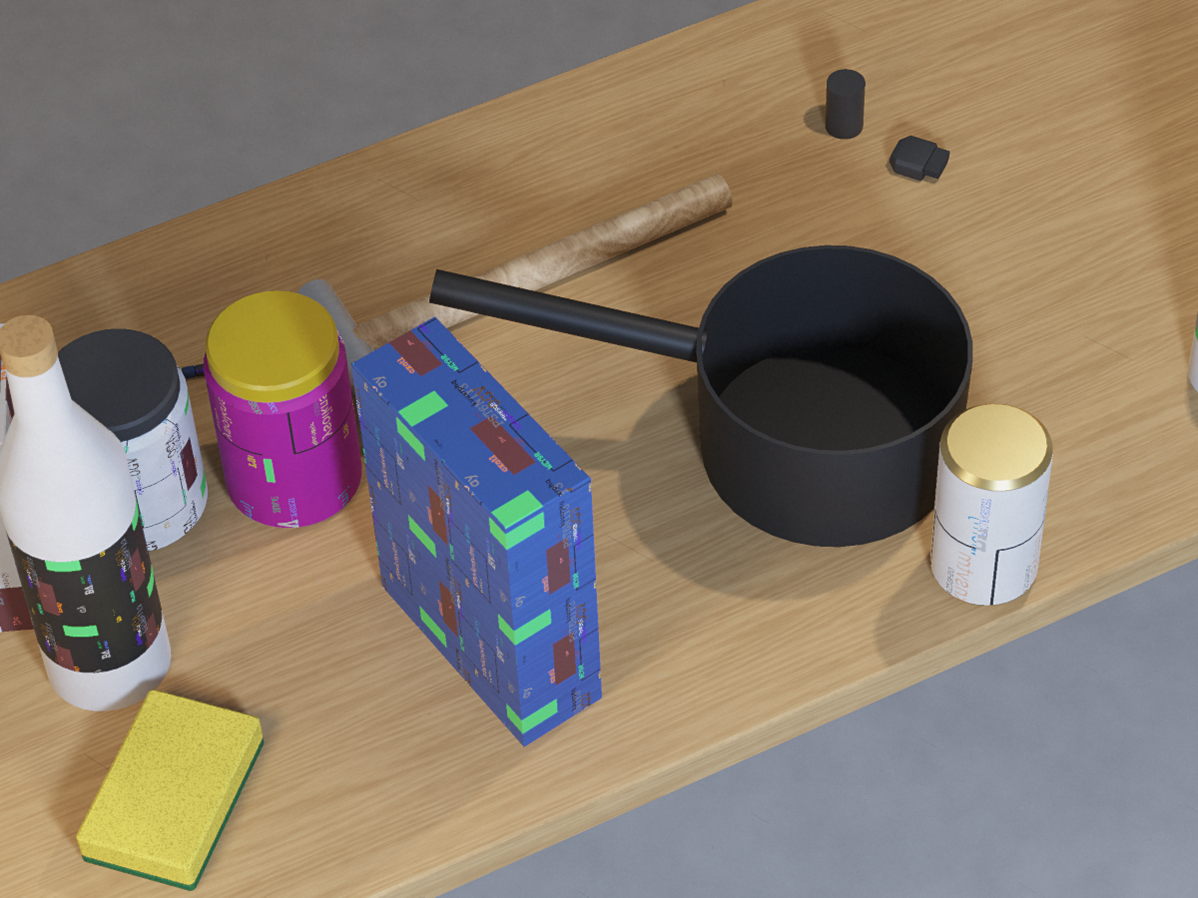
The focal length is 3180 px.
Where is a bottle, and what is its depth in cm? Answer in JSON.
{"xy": [76, 535], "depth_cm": 178.0}
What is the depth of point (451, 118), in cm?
221.9
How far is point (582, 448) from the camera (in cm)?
202.9
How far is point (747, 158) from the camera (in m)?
2.186
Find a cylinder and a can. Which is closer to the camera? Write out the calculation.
Cylinder: pixel (845, 104), depth ~ 216.8 cm
Can: pixel (990, 503), depth ~ 185.8 cm
Depths: 185.8 < 216.8
Answer: can
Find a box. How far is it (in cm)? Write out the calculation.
Location: (481, 529)
Edge pixels: (353, 381), (599, 661)
Size in pixels = sqrt((599 - 353)**2 + (661 - 381)**2) = 373 px
True size ~ 22.3 cm
Distance = focal length * true size / size in pixels = 3180 * 22.3 / 373 = 190.1 cm
